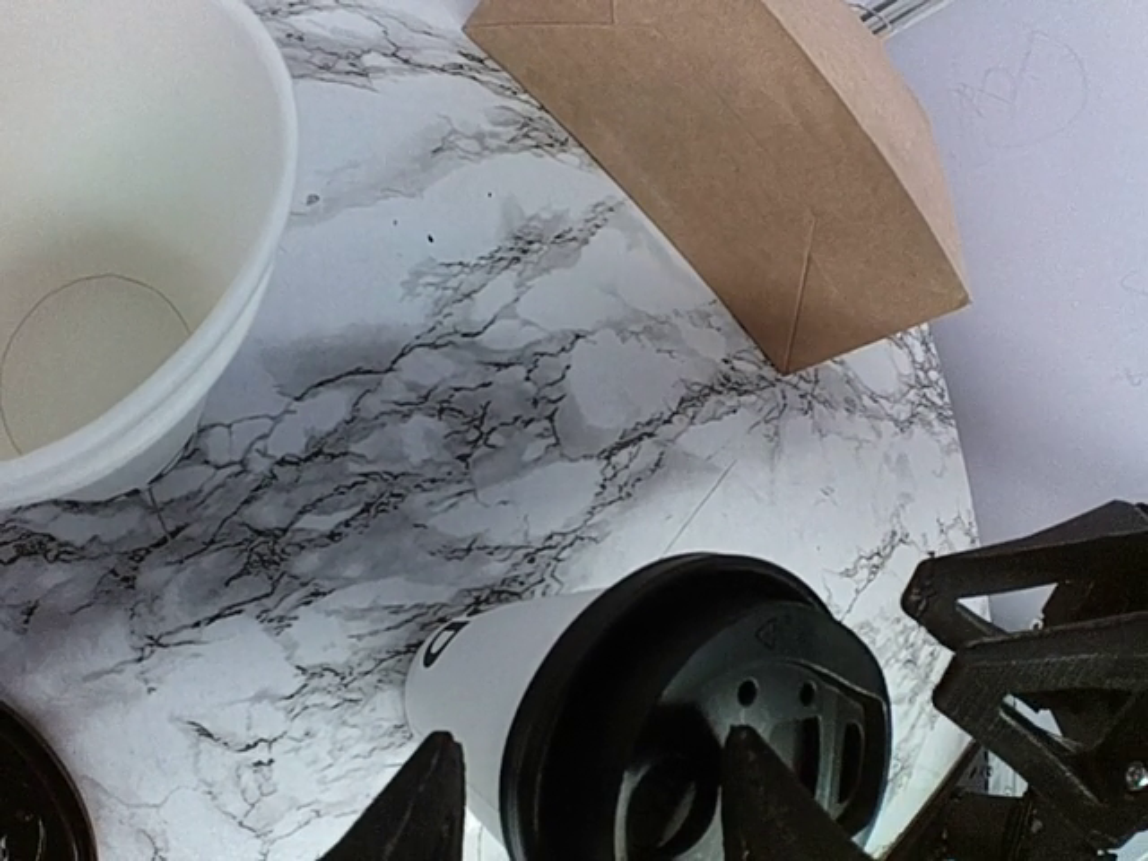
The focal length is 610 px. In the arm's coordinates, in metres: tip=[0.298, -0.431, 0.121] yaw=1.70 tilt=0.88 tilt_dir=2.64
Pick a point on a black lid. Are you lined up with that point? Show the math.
Black lid: pixel (704, 646)
Where the gripper would land if lowered straight down: (590, 757)
Gap right in the image ≈ 0.013 m
Gap up in the image ≈ 0.018 m
Image right, in the arm's axes = (cos(yaw), sin(yaw)) = (cos(1.70), sin(1.70)) = (-0.129, 0.992)
Image up, in the arm's axes = (-sin(yaw), cos(yaw)) = (-0.992, -0.129)
Move = gap right · image right + gap up · image up = 0.013 · (-0.129, 0.992) + 0.018 · (-0.992, -0.129) = (-0.020, 0.011) m
Target = tip + move = (0.298, -0.431) + (-0.020, 0.011) = (0.278, -0.420) m
Length of the move = √((-0.020)² + 0.011²) = 0.023 m
Lined up (within 0.02 m)? 0.023 ≥ 0.02, so no
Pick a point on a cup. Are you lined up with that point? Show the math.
Cup: pixel (149, 142)
Where the gripper would land if lowered straight down: (590, 757)
Gap right in the image ≈ -0.089 m
Gap up in the image ≈ 0.110 m
Image right, in the arm's axes = (cos(yaw), sin(yaw)) = (cos(1.70), sin(1.70)) = (-0.129, 0.992)
Image up, in the arm's axes = (-sin(yaw), cos(yaw)) = (-0.992, -0.129)
Move = gap right · image right + gap up · image up = -0.089 · (-0.129, 0.992) + 0.110 · (-0.992, -0.129) = (-0.098, -0.102) m
Target = tip + move = (0.298, -0.431) + (-0.098, -0.102) = (0.200, -0.533) m
Length of the move = √((-0.098)² + (-0.102)²) = 0.141 m
Lined up (within 0.02 m)? 0.141 ≥ 0.02, so no
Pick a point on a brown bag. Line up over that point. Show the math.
Brown bag: pixel (759, 124)
Where the gripper would land if lowered straight down: (590, 757)
Gap right in the image ≈ 0.116 m
Gap up in the image ≈ 0.219 m
Image right, in the arm's axes = (cos(yaw), sin(yaw)) = (cos(1.70), sin(1.70)) = (-0.129, 0.992)
Image up, in the arm's axes = (-sin(yaw), cos(yaw)) = (-0.992, -0.129)
Move = gap right · image right + gap up · image up = 0.116 · (-0.129, 0.992) + 0.219 · (-0.992, -0.129) = (-0.232, 0.087) m
Target = tip + move = (0.298, -0.431) + (-0.232, 0.087) = (0.066, -0.344) m
Length of the move = √((-0.232)² + 0.087²) = 0.248 m
Lined up before the move (within 0.02 m)? 0.248 ≥ 0.02, so no
